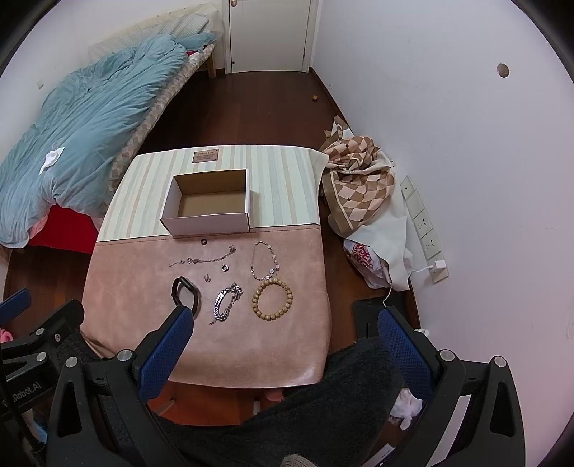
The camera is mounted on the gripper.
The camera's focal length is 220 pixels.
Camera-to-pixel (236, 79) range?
~5.8 feet

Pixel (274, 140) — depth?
~4.2 feet

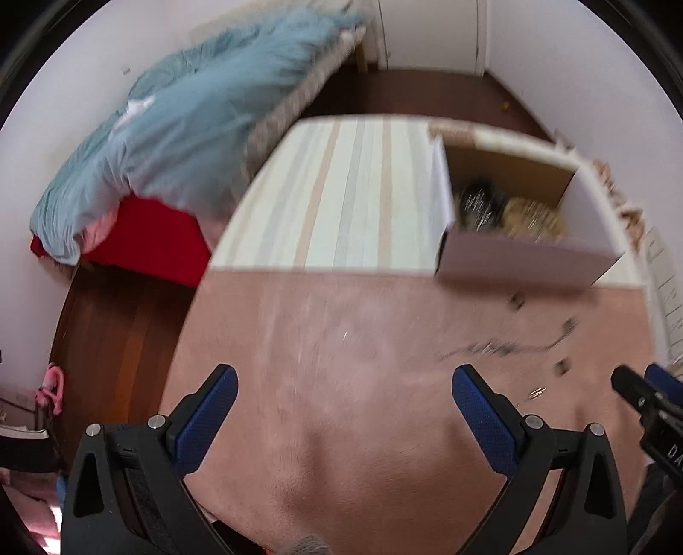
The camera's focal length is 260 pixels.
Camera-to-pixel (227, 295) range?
~0.8 feet

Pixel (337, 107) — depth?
~4.2 feet

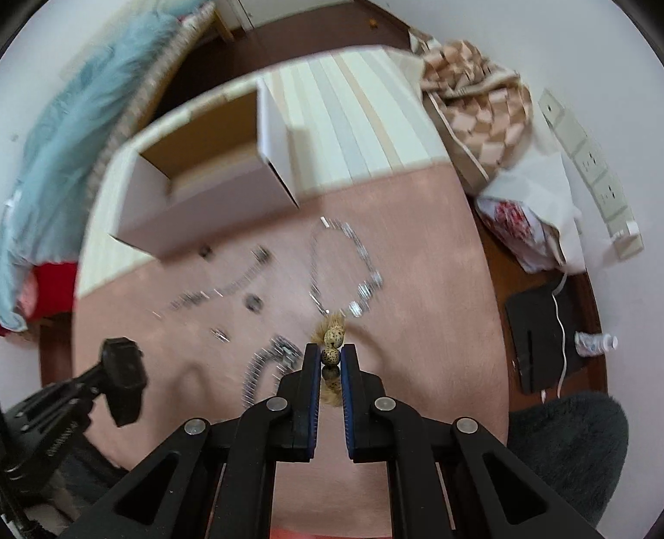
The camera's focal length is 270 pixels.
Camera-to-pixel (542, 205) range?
~1.3 feet

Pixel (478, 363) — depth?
~0.5 feet

